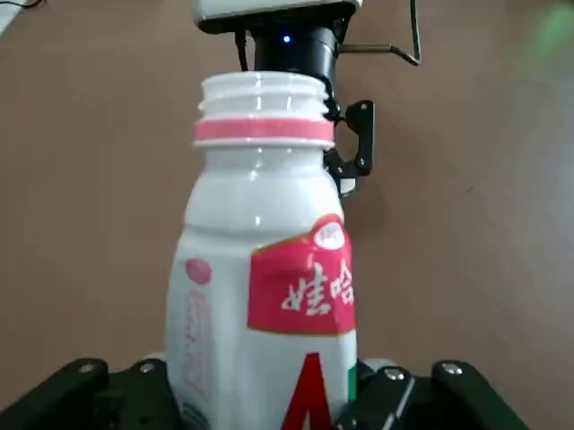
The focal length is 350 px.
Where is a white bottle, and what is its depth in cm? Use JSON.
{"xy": [262, 342], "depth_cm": 8.4}
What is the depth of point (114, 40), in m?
0.557
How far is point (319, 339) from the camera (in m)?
0.085
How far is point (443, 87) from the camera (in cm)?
45.0
